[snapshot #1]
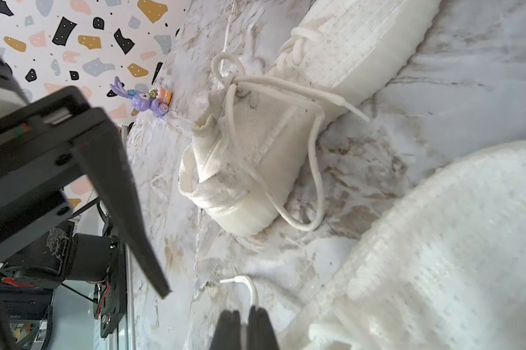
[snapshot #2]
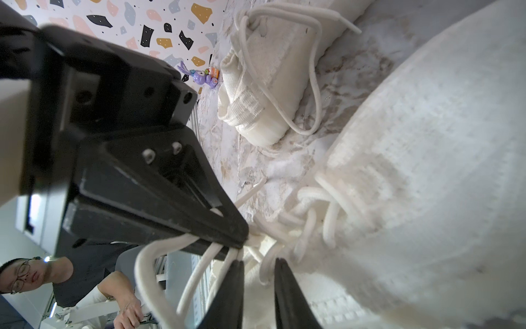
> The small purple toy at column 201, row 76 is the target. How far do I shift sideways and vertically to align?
14.2 centimeters left, 6.3 centimeters up
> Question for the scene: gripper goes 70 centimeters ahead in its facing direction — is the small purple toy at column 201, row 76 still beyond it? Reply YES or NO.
NO
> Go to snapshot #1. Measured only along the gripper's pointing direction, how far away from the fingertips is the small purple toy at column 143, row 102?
40.5 centimeters
